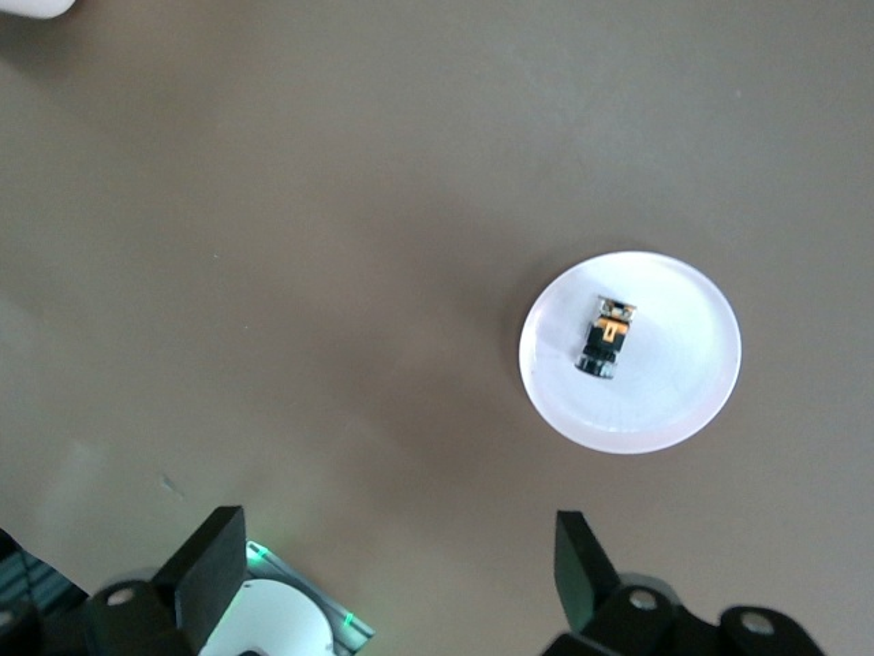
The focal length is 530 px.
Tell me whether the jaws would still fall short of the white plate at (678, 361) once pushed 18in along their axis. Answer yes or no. no
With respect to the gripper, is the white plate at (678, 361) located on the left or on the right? right
